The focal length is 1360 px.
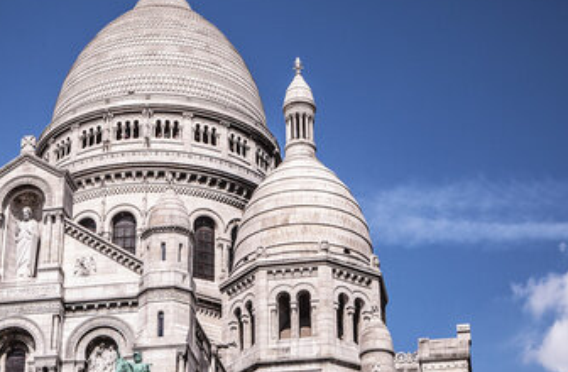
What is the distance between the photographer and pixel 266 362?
2512 inches

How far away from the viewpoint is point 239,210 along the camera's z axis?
251 ft

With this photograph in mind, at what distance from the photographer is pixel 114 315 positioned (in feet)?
185

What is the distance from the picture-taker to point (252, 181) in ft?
256

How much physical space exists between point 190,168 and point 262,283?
1208 centimetres

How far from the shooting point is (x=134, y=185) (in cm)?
7516

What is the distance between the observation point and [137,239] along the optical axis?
241 ft

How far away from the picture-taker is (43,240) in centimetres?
5865

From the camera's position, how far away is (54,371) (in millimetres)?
55368

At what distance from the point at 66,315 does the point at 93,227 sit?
17.8m

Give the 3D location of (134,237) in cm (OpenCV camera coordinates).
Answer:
(-815, 281, 7374)

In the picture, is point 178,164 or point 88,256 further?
point 178,164

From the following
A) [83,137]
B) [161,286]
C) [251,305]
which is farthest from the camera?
[83,137]

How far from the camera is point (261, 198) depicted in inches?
2775

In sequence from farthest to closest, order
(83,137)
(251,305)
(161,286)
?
(83,137), (251,305), (161,286)

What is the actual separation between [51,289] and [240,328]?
12.8 metres

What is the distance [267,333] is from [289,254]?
4238 mm

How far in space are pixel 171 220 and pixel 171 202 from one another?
61.1 inches

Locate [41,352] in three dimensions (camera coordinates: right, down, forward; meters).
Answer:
(-10.03, 6.89, 55.77)

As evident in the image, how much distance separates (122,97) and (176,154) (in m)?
5.62

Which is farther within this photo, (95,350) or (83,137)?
(83,137)

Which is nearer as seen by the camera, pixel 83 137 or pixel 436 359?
pixel 436 359

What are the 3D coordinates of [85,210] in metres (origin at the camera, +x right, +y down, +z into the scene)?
(-11.04, 1.36, 75.08)
